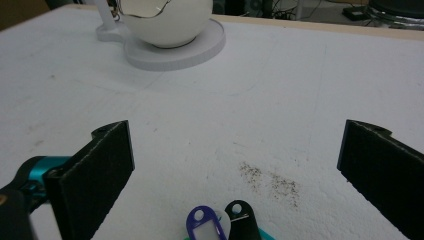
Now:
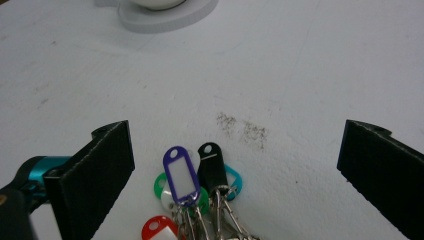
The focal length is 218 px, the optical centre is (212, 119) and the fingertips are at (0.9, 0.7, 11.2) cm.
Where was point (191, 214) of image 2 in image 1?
out of view
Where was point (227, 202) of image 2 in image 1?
out of view
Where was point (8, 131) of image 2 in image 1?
out of view
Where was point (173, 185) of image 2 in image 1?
out of view
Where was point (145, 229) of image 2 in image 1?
out of view
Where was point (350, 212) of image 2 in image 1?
out of view
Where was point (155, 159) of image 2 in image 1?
[173, 219]
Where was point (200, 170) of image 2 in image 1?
[230, 235]
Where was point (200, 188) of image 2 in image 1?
out of view
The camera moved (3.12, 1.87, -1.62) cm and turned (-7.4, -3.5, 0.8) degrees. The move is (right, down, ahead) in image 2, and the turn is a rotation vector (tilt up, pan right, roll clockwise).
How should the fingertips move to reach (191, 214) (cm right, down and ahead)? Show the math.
In image 1: out of view, so can't triangulate
Depth by eye ≈ 14.5 cm
Right of the camera = (x - centre x) · depth / focal length = (191 - 212) · 14.5 / 218 = -1.4 cm
Down from the camera = (y - centre y) · depth / focal length = (214 - 119) · 14.5 / 218 = 6.3 cm
From the fingertips = (right, down, depth) - fingertips = (-1.4, 6.3, 14.5) - (0.9, 0.7, 11.2) = (-2.3, 5.6, 3.3) cm
Is that point where the fingertips would close? no
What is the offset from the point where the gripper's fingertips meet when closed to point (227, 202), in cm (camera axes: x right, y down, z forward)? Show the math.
In image 1: out of view, so can't triangulate
Depth by eye ≈ 14.7 cm
Right of the camera = (x - centre x) · depth / focal length = (227 - 212) · 14.7 / 218 = 1.0 cm
Down from the camera = (y - centre y) · depth / focal length = (202 - 119) · 14.7 / 218 = 5.6 cm
From the fingertips = (right, down, depth) - fingertips = (1.0, 5.6, 14.7) - (0.9, 0.7, 11.2) = (0.1, 4.9, 3.5) cm
Is that point where the fingertips would close? no
